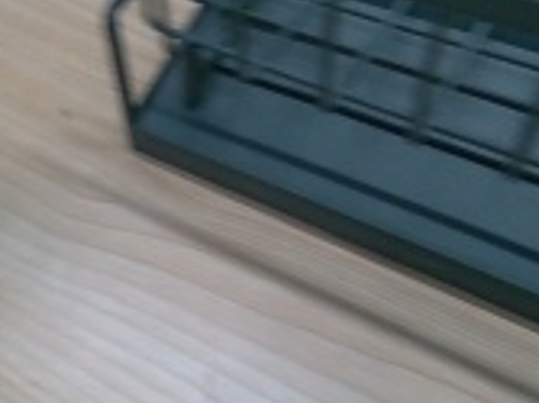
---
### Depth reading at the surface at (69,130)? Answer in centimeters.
roughly 26.3cm

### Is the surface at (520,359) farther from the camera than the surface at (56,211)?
no

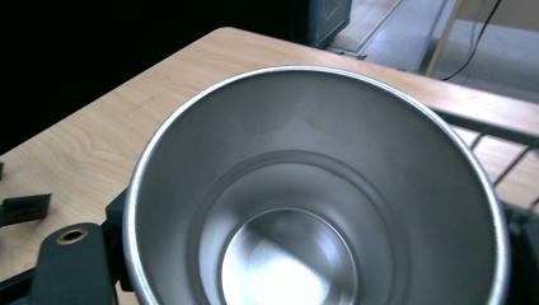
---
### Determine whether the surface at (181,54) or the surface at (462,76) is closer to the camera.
the surface at (181,54)

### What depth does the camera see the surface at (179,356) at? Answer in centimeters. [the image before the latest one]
roughly 20.4cm

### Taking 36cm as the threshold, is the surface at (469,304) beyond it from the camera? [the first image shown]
no

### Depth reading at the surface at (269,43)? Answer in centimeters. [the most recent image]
roughly 49.1cm

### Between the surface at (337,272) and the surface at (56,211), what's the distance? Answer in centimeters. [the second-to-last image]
roughly 9.8cm

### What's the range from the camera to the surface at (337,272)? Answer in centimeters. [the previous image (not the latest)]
roughly 22.3cm

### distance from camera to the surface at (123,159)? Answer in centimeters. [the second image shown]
roughly 31.8cm

